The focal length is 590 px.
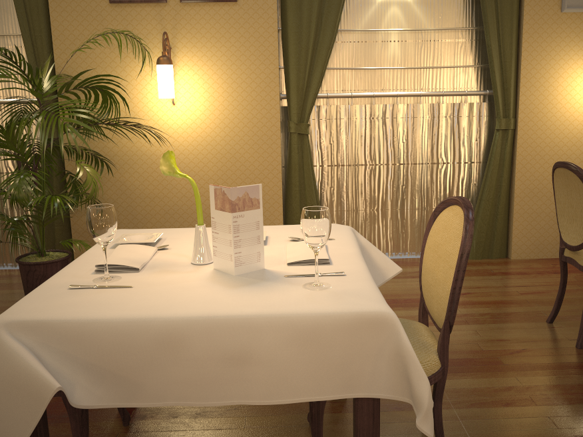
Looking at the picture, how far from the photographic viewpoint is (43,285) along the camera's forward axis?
1.78 meters

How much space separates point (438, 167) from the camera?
15.6 ft

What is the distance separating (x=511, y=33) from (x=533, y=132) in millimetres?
772

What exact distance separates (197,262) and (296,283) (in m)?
0.39

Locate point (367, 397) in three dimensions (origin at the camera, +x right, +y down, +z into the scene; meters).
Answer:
(0.20, 0.47, 1.55)

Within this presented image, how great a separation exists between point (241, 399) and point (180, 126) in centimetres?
328

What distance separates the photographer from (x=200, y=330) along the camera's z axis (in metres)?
1.49

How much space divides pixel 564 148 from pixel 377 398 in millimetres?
3689

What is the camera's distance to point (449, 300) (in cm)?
183

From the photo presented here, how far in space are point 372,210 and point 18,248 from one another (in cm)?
289

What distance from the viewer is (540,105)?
4.50 meters

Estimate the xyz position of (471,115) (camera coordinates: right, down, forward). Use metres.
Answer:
(1.45, -0.83, 4.70)

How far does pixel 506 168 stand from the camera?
4618 millimetres

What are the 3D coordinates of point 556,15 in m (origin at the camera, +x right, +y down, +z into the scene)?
(1.98, -1.52, 4.37)

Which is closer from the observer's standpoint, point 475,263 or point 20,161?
point 20,161

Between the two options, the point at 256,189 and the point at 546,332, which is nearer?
the point at 256,189

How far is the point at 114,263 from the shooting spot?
1.89 metres

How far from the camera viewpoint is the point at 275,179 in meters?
4.59

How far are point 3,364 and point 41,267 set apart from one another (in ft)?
8.57

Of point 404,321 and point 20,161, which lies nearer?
point 404,321

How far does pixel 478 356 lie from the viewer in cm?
296

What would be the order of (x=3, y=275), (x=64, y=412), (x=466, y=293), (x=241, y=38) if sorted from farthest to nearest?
(x=3, y=275) > (x=241, y=38) > (x=466, y=293) > (x=64, y=412)

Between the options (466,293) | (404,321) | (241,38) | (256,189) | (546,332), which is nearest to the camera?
(256,189)
